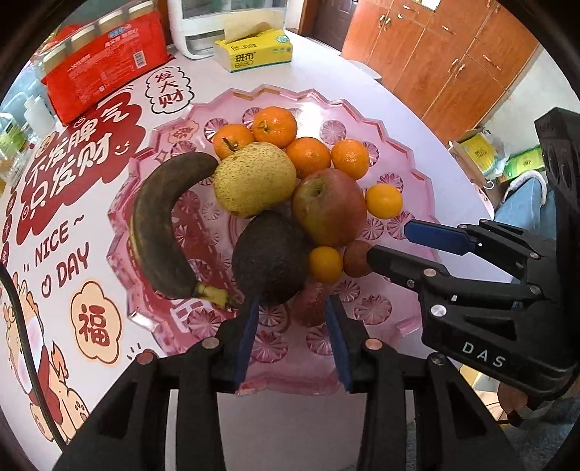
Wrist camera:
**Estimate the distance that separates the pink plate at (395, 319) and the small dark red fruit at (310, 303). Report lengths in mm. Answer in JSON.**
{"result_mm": 64}

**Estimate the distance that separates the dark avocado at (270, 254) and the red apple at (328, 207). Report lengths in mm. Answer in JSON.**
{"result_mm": 57}

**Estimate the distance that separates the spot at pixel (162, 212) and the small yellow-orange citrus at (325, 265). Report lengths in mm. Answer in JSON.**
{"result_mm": 125}

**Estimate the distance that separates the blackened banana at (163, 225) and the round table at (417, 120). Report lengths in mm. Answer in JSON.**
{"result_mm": 453}

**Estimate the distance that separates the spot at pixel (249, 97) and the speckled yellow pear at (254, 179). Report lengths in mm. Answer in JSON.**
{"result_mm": 115}

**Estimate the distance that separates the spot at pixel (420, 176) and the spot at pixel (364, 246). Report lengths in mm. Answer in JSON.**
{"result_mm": 94}

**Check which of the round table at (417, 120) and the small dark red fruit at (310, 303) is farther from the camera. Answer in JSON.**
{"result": "round table"}

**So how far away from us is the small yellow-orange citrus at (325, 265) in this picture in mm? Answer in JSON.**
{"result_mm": 166}

